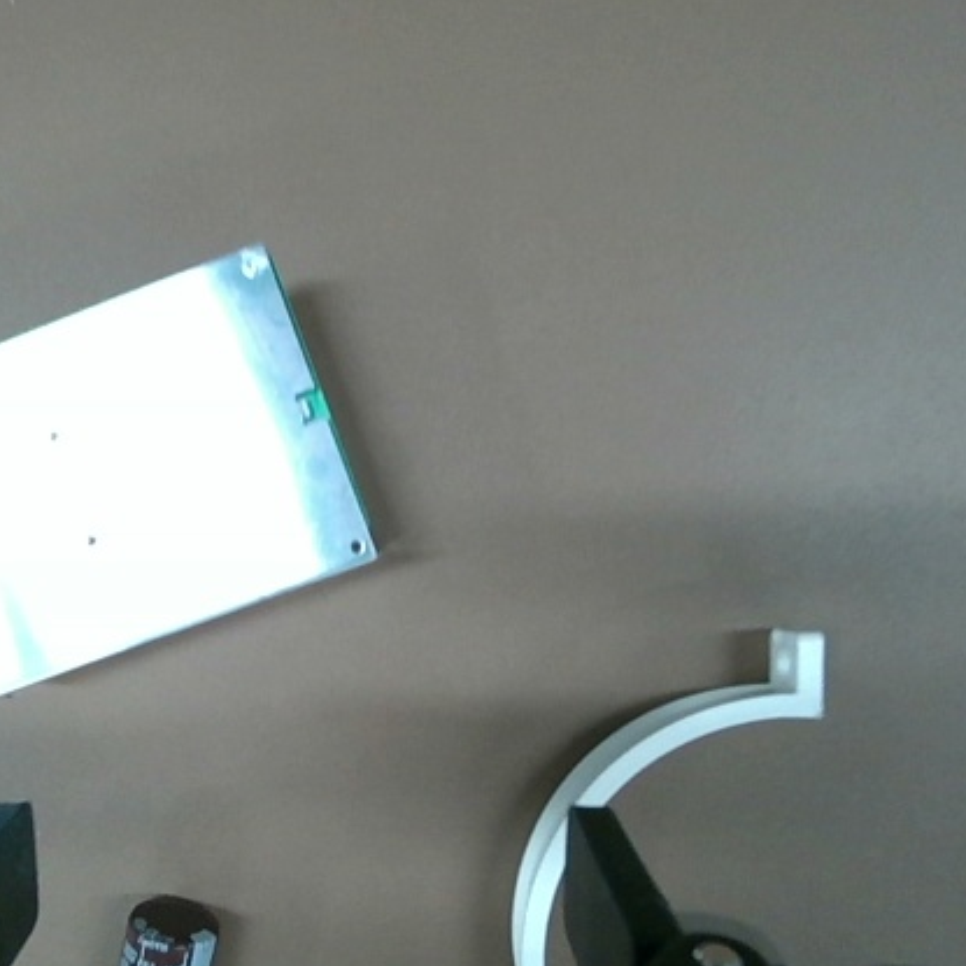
<question>How much space is there between your fingertips and the capacitor @ column 171, row 939? Roughly is fine. Don't use digits.</question>
<answer>Fourteen centimetres.</answer>
